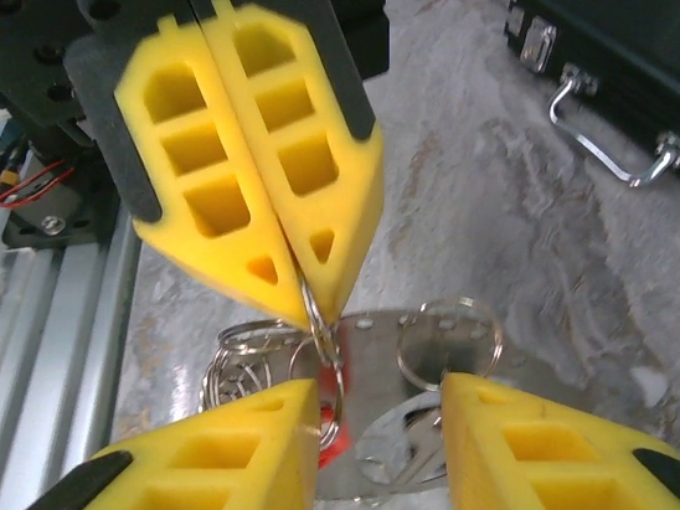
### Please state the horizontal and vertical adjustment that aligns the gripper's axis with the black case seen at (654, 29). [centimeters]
right 21.2 cm, up 4.5 cm

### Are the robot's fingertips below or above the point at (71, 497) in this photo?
above

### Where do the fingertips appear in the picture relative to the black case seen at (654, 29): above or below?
below

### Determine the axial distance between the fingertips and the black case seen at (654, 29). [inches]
about 12.6 in

